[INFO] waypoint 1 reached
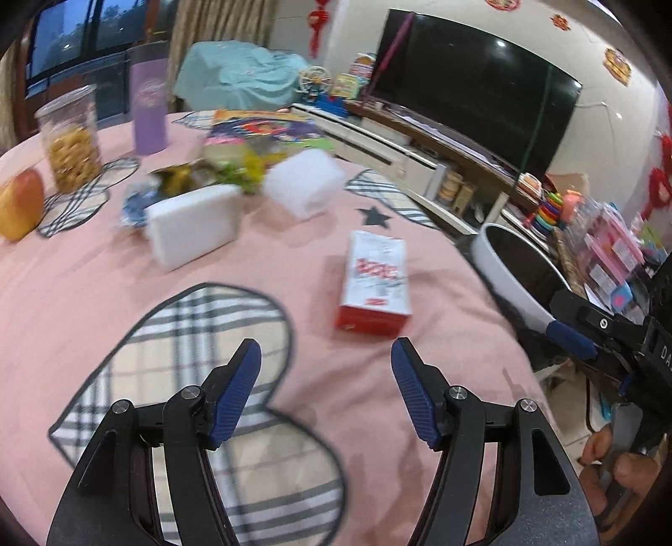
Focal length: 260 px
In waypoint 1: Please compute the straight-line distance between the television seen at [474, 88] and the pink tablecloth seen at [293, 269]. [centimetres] About 146.3 centimeters
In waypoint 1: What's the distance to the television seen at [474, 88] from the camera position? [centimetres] About 91.8 centimeters
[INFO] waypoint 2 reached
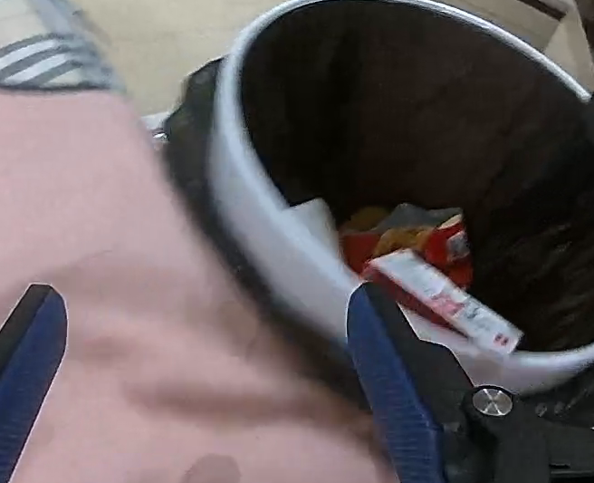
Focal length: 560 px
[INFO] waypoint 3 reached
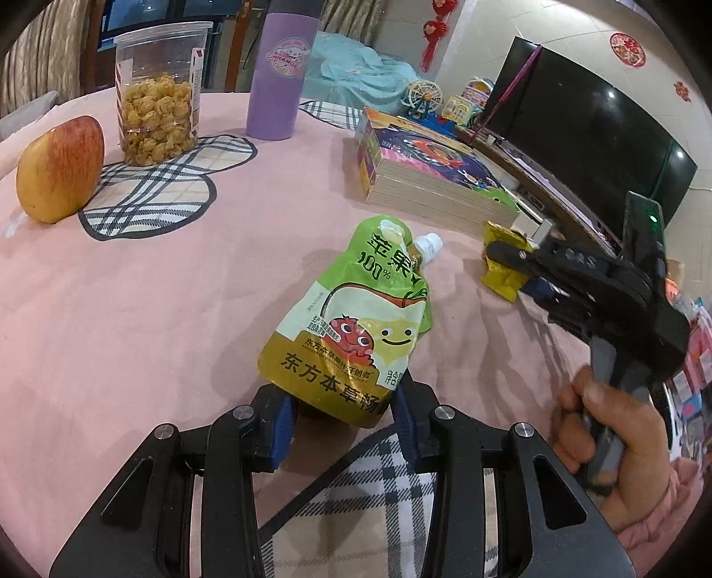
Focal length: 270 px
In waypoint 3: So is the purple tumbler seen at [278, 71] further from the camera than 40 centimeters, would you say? No
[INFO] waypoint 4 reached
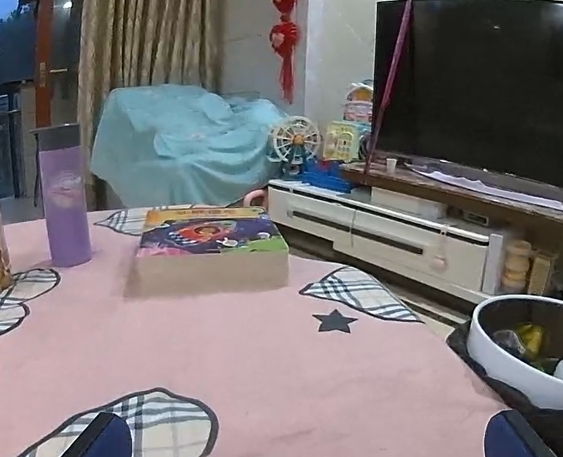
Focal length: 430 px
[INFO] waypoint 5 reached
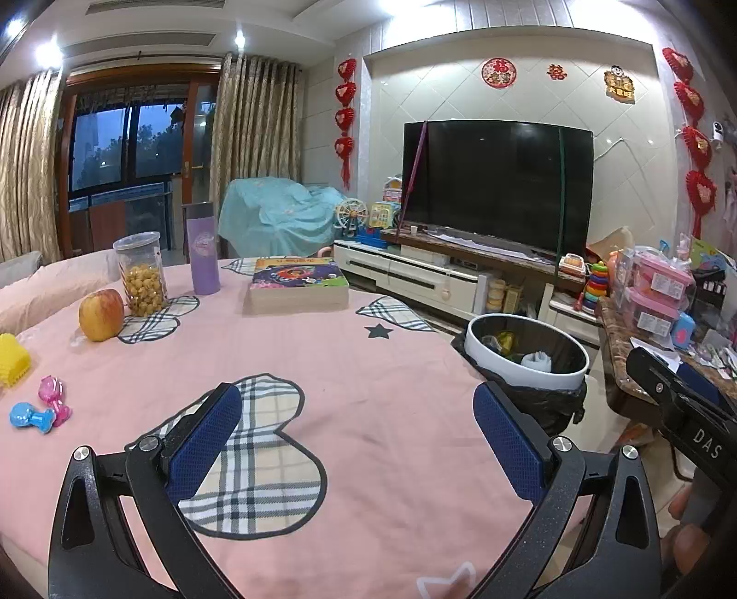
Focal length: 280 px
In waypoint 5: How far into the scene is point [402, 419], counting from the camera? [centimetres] About 26.0 centimeters
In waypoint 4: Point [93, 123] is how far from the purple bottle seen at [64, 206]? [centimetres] About 218.4 centimeters
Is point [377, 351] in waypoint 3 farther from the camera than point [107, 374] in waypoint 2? No
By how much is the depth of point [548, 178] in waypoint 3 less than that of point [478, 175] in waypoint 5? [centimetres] 34.2 centimeters
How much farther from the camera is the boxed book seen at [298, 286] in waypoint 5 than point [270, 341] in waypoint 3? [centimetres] 39.4 centimeters
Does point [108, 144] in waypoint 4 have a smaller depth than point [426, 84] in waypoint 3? No
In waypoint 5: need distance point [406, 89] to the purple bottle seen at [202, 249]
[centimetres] About 205.6 centimeters
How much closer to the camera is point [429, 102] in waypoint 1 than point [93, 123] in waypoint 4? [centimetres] 129.1 centimeters
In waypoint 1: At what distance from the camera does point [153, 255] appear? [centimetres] About 18.8 centimeters
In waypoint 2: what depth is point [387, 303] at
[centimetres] About 11.3 centimeters
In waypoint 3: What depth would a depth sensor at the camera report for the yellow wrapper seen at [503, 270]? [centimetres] About 19.2 centimeters
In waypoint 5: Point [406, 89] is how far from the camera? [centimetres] About 169.6 centimeters
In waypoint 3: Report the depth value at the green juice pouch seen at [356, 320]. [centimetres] About 11.0 centimeters
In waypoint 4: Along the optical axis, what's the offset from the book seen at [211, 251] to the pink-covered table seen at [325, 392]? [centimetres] About -17.4 centimeters
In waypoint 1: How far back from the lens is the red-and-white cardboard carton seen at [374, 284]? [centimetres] About 18.2 centimeters
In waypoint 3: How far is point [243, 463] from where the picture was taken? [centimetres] About 5.9 centimeters
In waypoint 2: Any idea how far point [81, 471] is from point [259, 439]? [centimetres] About 5.1 centimeters
